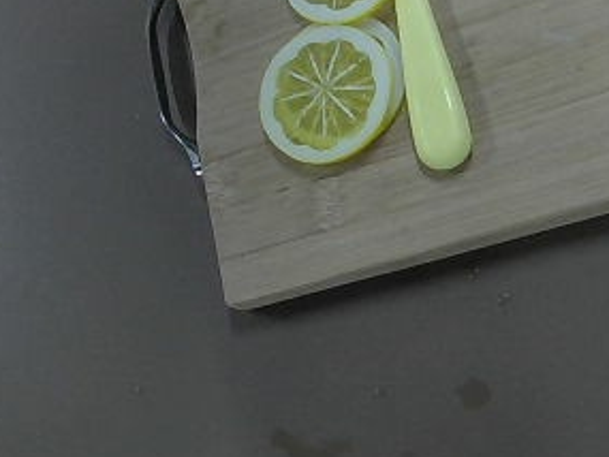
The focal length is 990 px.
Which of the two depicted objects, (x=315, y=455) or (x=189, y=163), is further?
(x=189, y=163)

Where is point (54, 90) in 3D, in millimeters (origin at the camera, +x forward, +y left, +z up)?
(487, 125, 69)

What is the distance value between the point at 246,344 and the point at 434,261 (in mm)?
89

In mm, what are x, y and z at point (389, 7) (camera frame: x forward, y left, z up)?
(407, -35, 91)

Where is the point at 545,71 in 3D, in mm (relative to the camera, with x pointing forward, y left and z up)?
(381, -92, 60)

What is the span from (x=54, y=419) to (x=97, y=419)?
0.077 ft

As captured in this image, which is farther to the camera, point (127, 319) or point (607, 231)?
point (127, 319)

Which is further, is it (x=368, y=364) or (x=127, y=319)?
(x=127, y=319)

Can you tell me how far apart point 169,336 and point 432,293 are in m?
0.120

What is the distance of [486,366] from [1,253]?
24.2 centimetres

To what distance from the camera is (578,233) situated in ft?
1.255

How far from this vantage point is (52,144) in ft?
1.581

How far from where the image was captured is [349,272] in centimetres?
39.6

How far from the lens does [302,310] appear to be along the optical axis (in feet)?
1.372

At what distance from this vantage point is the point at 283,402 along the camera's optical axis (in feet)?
1.359

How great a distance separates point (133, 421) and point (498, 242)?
17.9cm

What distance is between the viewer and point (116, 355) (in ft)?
1.466

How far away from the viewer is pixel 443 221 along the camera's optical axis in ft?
1.265

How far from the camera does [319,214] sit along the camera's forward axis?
0.404 metres

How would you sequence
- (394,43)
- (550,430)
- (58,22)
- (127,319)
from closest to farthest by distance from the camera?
(550,430)
(394,43)
(127,319)
(58,22)

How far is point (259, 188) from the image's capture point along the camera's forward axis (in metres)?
0.416

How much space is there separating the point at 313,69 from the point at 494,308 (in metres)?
0.122

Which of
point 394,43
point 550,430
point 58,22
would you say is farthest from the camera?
point 58,22
